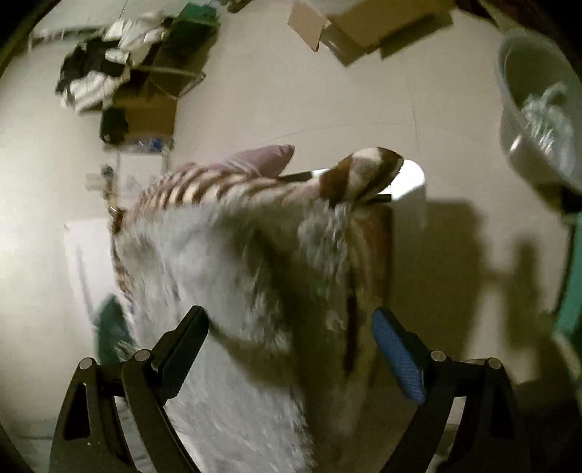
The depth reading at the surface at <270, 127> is 74.4 centimeters.
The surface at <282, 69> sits 65.5 centimeters from the camera.
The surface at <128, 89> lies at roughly 109.6 centimeters from the camera.
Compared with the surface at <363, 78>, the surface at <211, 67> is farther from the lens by 55.6 centimeters.
